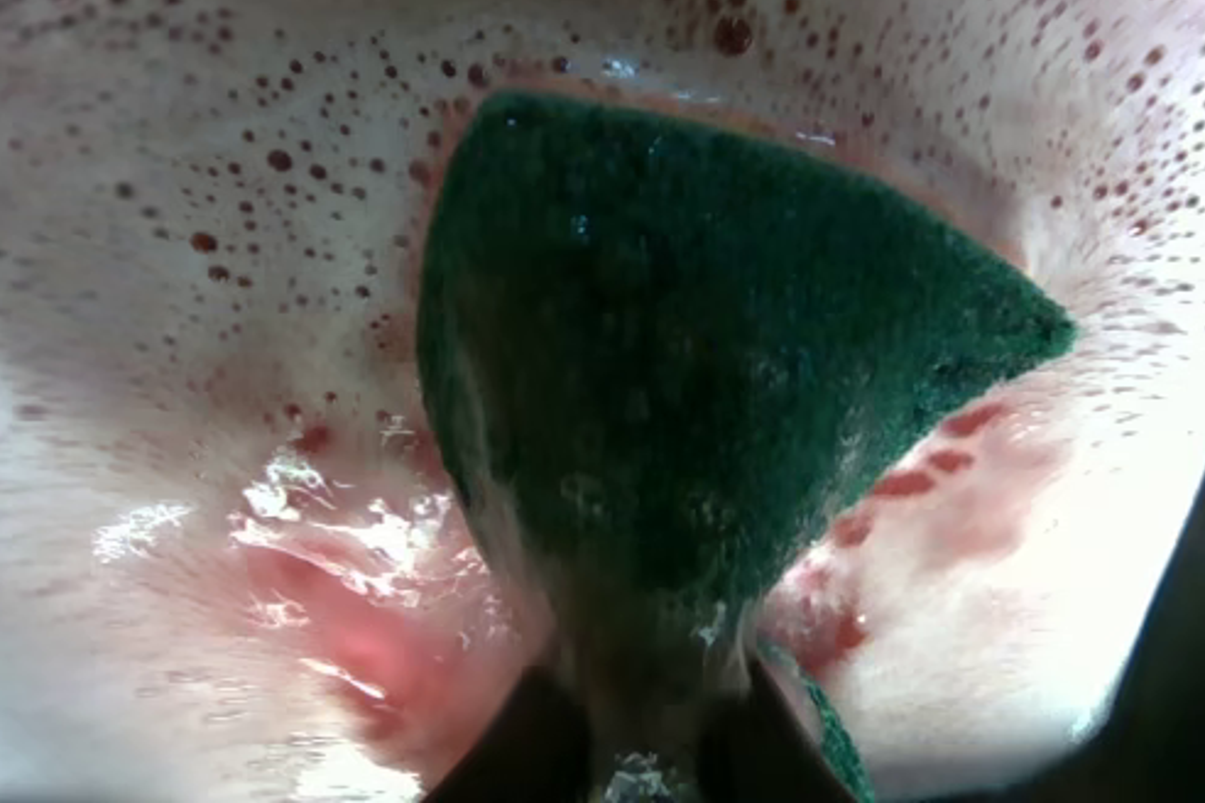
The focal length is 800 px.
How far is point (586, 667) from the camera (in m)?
0.073
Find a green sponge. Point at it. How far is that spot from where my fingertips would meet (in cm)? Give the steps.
Where the fingertips would meet: at (638, 644), depth: about 9.5 cm
Green sponge: at (713, 321), depth: about 7.2 cm
Forward = object depth - fingertip depth = 7.2 - 9.5 = -2.3 cm
Right of the fingertips: about 0.7 cm
Down from the fingertips: about -3.7 cm
Distance = sqrt(forward^2 + right^2 + down^2) = sqrt((-2.3)^2 + 0.7^2 + (-3.7)^2) = 4.4 cm
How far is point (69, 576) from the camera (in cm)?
9.8
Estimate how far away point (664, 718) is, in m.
0.073
